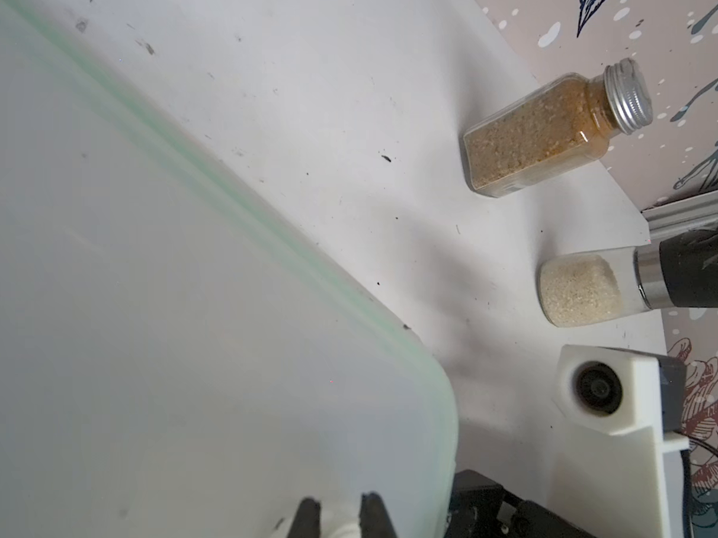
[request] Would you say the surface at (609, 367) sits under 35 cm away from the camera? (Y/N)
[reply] Y
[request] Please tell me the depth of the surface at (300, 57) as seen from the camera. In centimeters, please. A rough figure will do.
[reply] Close to 23 cm.
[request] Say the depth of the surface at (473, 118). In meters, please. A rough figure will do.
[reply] Depth: 0.36 m.
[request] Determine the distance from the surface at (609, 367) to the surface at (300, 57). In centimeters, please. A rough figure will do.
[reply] Just about 21 cm.
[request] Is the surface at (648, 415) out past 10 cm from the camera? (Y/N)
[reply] Y
